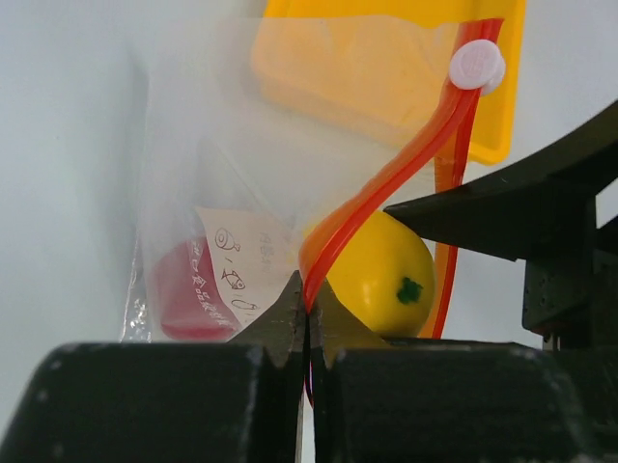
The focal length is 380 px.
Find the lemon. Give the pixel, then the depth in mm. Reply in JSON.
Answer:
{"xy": [381, 275], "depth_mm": 161}

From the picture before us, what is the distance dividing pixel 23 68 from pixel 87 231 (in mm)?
148

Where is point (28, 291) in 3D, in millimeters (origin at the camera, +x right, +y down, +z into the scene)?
(-215, 43, 283)

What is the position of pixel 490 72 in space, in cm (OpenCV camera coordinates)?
(6.3, -5.7, 13.2)

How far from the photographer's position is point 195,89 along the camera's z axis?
34.9 centimetres

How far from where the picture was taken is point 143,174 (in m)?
0.324

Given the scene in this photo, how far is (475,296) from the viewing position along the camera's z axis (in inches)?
15.18

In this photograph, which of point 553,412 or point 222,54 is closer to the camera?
point 553,412

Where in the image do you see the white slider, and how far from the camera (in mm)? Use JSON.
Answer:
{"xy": [476, 66], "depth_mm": 133}

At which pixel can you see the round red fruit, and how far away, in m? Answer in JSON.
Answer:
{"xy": [183, 294], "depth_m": 0.309}

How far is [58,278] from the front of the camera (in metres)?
0.291

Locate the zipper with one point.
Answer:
(386, 183)

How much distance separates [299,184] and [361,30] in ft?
0.615

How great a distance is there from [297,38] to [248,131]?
11.2 centimetres

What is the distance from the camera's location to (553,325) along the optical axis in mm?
166

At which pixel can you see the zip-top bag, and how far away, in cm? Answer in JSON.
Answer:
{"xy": [222, 145], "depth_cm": 34.7}

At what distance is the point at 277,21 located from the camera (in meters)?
0.354

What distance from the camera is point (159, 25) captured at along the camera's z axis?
13.73 inches

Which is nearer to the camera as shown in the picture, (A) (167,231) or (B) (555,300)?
(B) (555,300)

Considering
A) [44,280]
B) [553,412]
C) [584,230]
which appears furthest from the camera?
[44,280]

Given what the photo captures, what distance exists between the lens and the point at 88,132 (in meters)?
0.318

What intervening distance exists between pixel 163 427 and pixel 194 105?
0.358 meters
